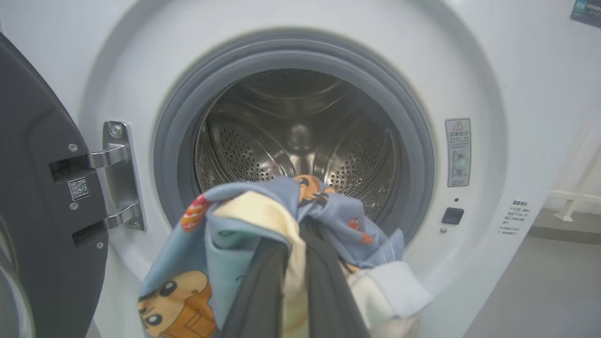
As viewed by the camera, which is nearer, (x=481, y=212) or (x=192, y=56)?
(x=192, y=56)

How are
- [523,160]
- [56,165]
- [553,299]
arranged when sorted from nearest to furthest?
[56,165], [523,160], [553,299]

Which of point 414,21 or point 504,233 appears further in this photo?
point 504,233

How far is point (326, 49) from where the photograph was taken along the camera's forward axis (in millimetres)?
202

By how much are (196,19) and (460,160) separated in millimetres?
285

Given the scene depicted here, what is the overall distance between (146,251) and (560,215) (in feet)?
5.992

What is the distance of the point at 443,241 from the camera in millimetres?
279

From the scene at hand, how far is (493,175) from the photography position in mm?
240

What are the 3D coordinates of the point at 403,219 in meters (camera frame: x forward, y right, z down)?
(0.269, 0.120, 0.064)

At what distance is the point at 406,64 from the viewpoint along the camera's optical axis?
0.685 ft

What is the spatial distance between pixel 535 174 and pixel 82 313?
489 mm

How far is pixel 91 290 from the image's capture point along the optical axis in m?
0.231

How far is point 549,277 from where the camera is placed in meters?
0.836

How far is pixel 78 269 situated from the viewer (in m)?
0.209

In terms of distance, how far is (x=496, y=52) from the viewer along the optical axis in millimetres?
197

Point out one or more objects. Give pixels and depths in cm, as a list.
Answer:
- grey-blue gasket (415,155): 24.0 cm
- washing machine door (38,211): 16.6 cm

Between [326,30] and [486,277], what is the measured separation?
1.115ft

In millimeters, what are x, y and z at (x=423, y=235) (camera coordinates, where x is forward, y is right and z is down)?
(278, 148, 85)
